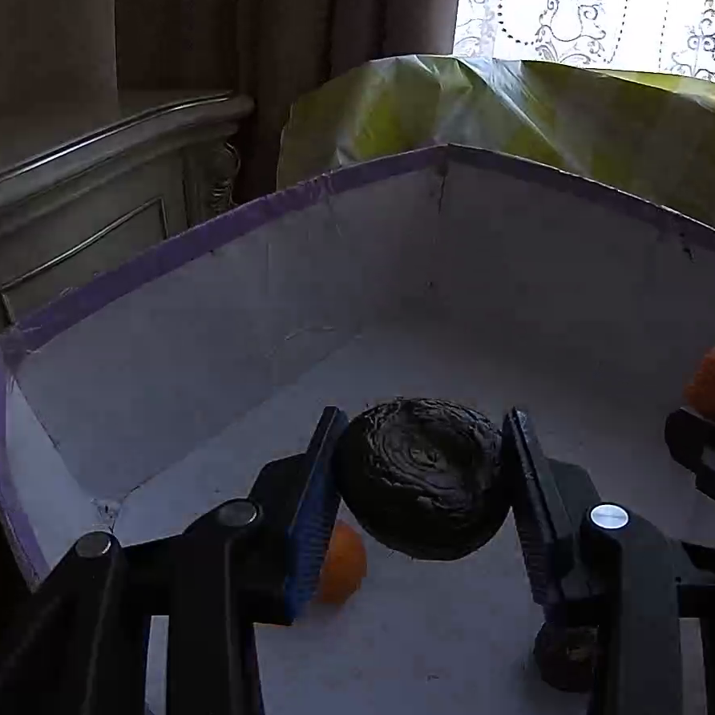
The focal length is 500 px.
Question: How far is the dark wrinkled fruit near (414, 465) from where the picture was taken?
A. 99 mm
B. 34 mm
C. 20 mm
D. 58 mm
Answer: A. 99 mm

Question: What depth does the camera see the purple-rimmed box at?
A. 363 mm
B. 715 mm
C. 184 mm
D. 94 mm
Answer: A. 363 mm

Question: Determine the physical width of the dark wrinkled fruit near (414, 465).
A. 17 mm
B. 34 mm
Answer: B. 34 mm

